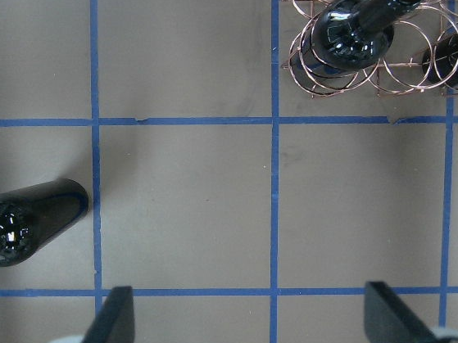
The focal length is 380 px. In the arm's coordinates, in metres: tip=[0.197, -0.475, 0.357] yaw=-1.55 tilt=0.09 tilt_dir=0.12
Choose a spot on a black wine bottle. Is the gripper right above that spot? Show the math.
Black wine bottle: at (11, 223)
Where the gripper would land: (230, 192)
Offset right in the image ≈ -0.209 m
Offset up in the image ≈ -0.007 m
Image right, in the arm's axes = (cos(yaw), sin(yaw)) = (cos(-1.55), sin(-1.55)) = (0.021, -1.000)
Image up, in the arm's axes = (-sin(yaw), cos(yaw)) = (1.000, 0.021)
Move = offset right × image right + offset up × image up = -0.209 × (0.021, -1.000) + (-0.007) × (1.000, 0.021) = (-0.011, 0.209) m
New position = tip + move = (0.197, -0.475) + (-0.011, 0.209) = (0.186, -0.266) m
Length of the move = √((-0.011)² + 0.209²) = 0.209 m
Lined up (within 0.02 m)? 0.209 ≥ 0.02, so no
